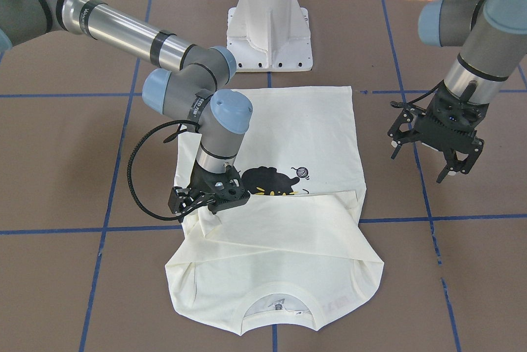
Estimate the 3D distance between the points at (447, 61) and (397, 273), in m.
0.702
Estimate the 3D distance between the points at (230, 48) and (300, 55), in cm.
21.6
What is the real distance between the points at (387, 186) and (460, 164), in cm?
31.4
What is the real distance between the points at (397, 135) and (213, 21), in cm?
81.3
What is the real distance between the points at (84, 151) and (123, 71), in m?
0.279
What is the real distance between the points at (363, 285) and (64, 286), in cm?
67.0
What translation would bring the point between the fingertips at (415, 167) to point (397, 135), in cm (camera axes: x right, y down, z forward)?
-4.3, -5.7, -2.8
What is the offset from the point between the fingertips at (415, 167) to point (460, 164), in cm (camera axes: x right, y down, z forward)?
5.8, -0.4, -5.2
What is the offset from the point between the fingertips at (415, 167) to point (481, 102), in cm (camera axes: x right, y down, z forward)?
3.6, -8.7, -15.6
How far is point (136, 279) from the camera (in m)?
0.764
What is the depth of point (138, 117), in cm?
94.4
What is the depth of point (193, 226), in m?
0.804
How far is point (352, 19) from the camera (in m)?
1.138
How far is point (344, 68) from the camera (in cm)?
105.9
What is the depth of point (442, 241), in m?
0.837
